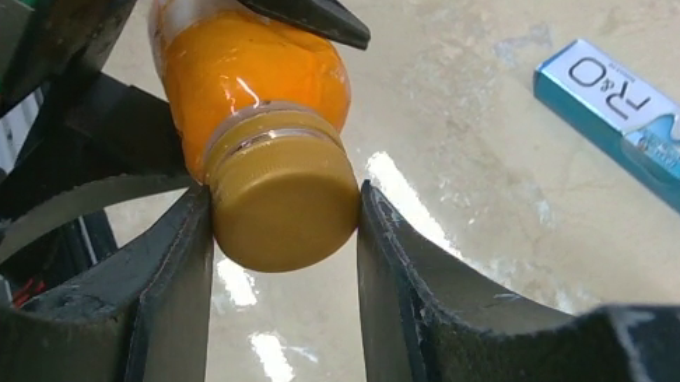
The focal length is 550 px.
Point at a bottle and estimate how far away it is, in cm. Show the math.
Location: (258, 87)
Edges: (182, 143), (348, 92)
Size in pixels = √((348 - 182)² + (143 - 92)²) = 174 px
Actual size ≈ 5.3 cm
Distance from the camera = focal length × actual size / size in pixels = 550 × 5.3 / 174 = 16.8 cm
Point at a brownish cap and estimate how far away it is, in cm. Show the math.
Location: (283, 185)
Edges: (266, 114), (297, 267)
Size in pixels = √((297 - 266)² + (267 - 114)²) = 156 px
Actual size ≈ 4.1 cm
Distance from the camera = focal length × actual size / size in pixels = 550 × 4.1 / 156 = 14.5 cm
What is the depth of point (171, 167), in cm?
19.2
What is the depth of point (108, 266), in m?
0.090
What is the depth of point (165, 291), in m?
0.080
